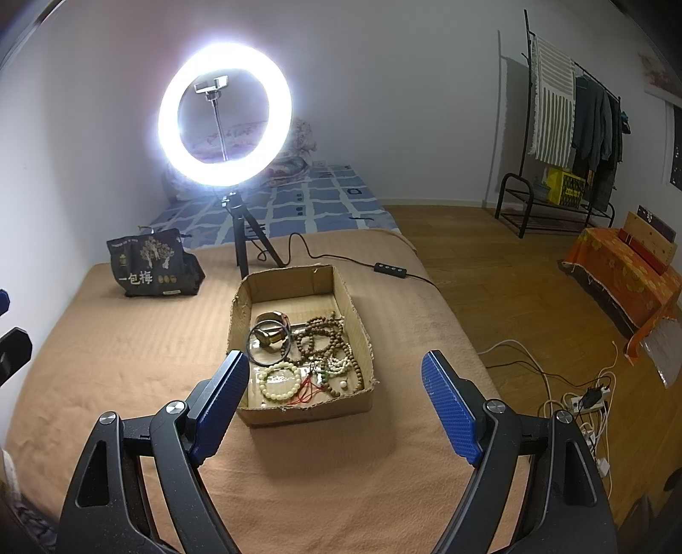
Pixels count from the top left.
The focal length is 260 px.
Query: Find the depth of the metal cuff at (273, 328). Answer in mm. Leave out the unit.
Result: 417
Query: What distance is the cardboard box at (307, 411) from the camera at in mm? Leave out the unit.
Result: 265
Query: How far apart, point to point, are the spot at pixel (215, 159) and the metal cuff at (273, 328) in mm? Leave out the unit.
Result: 321
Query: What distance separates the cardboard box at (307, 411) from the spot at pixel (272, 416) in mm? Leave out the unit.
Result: 40
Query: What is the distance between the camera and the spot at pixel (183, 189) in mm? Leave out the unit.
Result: 1086
